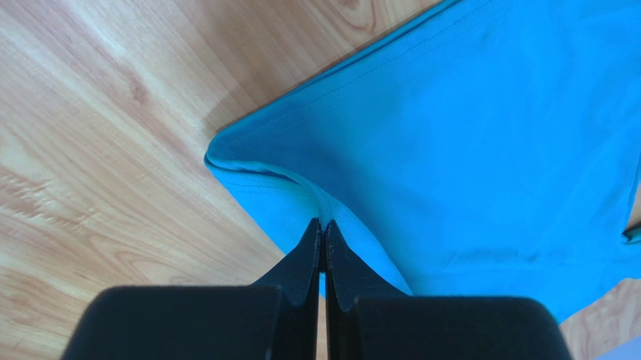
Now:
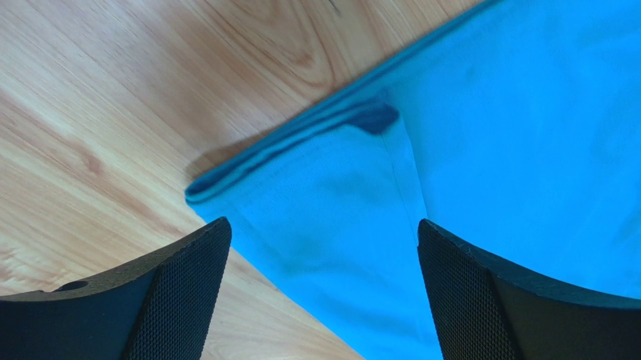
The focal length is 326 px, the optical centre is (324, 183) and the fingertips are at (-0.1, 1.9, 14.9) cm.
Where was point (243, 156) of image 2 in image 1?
[285, 95]
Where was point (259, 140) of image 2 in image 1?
[300, 81]
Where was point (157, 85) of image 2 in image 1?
[213, 12]
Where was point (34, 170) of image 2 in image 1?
[80, 93]
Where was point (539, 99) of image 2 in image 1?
[543, 66]
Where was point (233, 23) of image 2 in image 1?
out of view
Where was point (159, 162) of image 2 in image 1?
[203, 95]
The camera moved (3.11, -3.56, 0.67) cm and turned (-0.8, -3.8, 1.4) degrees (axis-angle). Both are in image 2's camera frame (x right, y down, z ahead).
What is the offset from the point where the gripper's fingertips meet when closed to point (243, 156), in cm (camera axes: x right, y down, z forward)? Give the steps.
In image 1: (285, 95)
Lens distortion: small
With the camera's turn undone = (285, 95) rotated by (0.8, 3.8, -1.4) degrees = (304, 91)
Parallax in y = 91 - 156 = -65 px
Pixels from centre = 91 - 183 = -92 px
Depth = (focal length · move down - pixels from centre · move ahead) / parallax = (326 · (-3.56) - (-92) · 0.67) / (-65) = (-1160.56 - (-61.64)) / (-65) = -1098.92 / (-65) = 16.9 cm
Right of the camera = (x - centre x) · depth / focal length = (243 - 324) · 16.9 / 326 = -4.2 cm
Down from the camera = (y - centre y) · depth / focal length = (156 - 183) · 16.9 / 326 = -1.4 cm
From the fingertips = (right, down, depth) - fingertips = (-4.2, -1.4, 16.9) - (-0.1, 1.9, 14.9) = (-4.1, -3.3, 2.0) cm
Between the fingers? no
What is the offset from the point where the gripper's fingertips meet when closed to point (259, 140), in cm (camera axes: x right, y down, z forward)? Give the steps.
In image 1: (300, 81)
Lens distortion: small
With the camera's turn undone = (300, 81) rotated by (0.8, 3.8, -1.4) degrees = (319, 77)
Parallax in y = 77 - 140 = -63 px
Pixels from centre = 77 - 183 = -106 px
Depth = (focal length · move down - pixels from centre · move ahead) / parallax = (326 · (-3.56) - (-106) · 0.67) / (-63) = (-1160.56 - (-71.02)) / (-63) = -1089.54 / (-63) = 17.3 cm
Right of the camera = (x - centre x) · depth / focal length = (259 - 324) · 17.3 / 326 = -3.4 cm
Down from the camera = (y - centre y) · depth / focal length = (140 - 183) · 17.3 / 326 = -2.3 cm
From the fingertips = (right, down, depth) - fingertips = (-3.4, -2.3, 17.3) - (-0.1, 1.9, 14.9) = (-3.3, -4.2, 2.4) cm
Between the fingers? no
